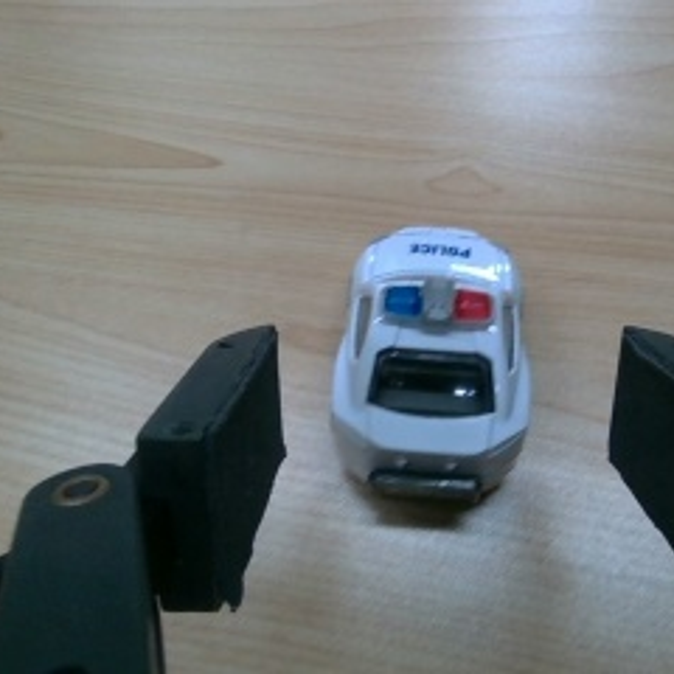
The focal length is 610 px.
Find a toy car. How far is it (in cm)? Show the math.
Position in the image: (433, 369)
Edge pixels: (338, 363), (529, 363)
Size in the image = 529 - 338 = 191 px
Physical size ~ 3.9 cm
Distance from the camera = focal length * physical size / size in the image = 610 * 3.9 / 191 = 12.5 cm
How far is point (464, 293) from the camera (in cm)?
11.5
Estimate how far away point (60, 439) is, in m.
0.143
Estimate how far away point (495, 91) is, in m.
0.199
